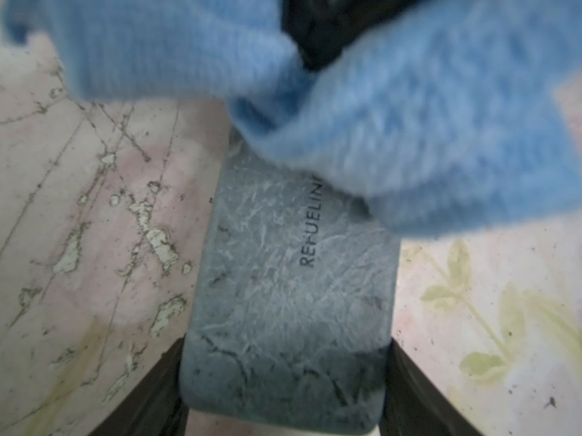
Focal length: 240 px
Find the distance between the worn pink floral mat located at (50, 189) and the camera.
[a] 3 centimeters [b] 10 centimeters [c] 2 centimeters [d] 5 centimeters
b
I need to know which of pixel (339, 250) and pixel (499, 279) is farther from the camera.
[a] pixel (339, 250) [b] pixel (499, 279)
b
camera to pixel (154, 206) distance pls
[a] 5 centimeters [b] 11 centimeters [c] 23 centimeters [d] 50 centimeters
b
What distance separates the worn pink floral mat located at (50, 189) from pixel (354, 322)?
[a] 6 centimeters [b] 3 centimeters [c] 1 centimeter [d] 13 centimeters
d
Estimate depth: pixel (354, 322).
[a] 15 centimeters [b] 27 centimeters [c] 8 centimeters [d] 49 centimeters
c
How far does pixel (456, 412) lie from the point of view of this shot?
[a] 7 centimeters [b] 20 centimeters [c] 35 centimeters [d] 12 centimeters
a
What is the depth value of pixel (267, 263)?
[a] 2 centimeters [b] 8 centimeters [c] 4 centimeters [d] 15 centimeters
b
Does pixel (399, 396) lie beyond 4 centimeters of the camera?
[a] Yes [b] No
a
